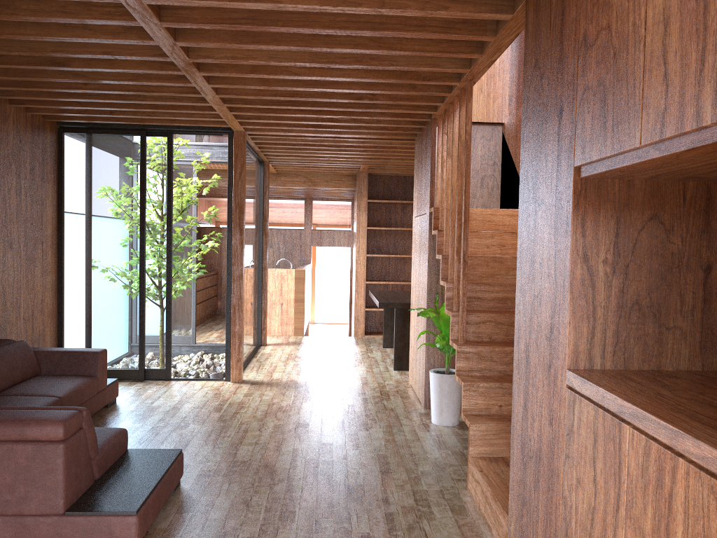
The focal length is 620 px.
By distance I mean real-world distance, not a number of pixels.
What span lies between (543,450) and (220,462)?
7.01ft

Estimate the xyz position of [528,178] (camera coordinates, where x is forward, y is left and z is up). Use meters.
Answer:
(2.41, -0.62, 0.36)

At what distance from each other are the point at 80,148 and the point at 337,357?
3411 millimetres

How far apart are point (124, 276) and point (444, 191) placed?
3050 millimetres

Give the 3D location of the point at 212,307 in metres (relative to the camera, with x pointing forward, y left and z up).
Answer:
(10.55, 2.65, -0.59)

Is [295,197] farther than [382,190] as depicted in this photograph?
Yes

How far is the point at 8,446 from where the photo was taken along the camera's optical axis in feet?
8.15

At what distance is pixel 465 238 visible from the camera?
12.3 feet

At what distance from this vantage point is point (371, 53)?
3242 mm

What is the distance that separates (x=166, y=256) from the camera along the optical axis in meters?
5.68

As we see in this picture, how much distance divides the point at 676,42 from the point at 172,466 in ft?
9.21

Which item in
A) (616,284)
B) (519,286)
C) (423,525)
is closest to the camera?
(616,284)

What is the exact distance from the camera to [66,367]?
4508 mm

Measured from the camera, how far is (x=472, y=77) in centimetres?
365

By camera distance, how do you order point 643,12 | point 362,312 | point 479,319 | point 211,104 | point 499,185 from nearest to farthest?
point 643,12 < point 479,319 < point 211,104 < point 499,185 < point 362,312

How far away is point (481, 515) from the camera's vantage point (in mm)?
3000

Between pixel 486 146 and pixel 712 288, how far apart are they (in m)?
4.07

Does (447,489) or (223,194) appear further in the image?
(223,194)

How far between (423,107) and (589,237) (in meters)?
2.88

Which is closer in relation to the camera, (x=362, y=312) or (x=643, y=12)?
(x=643, y=12)

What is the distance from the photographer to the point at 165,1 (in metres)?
2.60

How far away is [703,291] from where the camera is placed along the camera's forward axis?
200 cm

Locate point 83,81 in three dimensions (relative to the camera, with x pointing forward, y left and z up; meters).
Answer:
(3.96, 1.82, 1.22)
